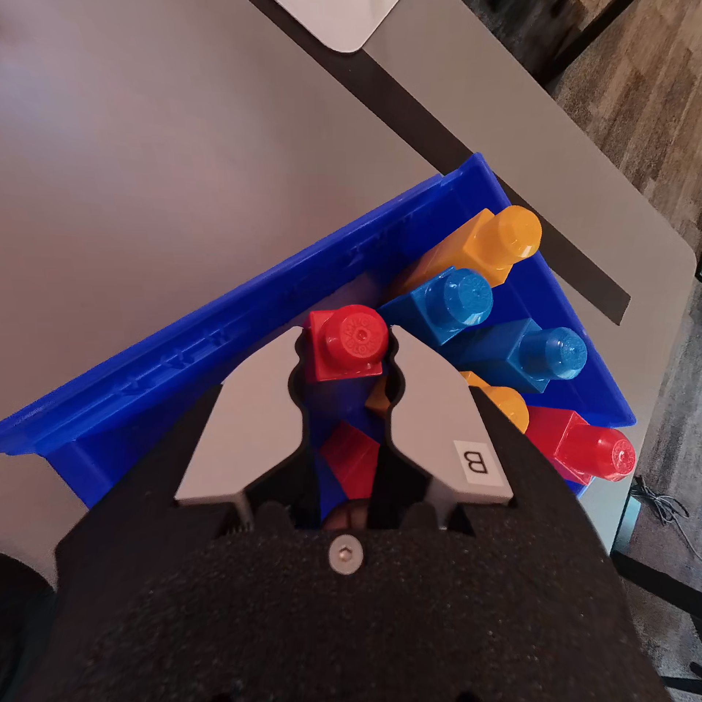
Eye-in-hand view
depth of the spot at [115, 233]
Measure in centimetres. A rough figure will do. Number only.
21
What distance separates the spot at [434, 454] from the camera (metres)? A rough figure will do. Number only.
0.07
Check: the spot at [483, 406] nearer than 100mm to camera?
yep
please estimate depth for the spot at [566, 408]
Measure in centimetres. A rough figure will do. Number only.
24
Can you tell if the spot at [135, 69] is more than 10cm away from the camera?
yep
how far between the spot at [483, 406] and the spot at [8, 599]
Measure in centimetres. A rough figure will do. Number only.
28
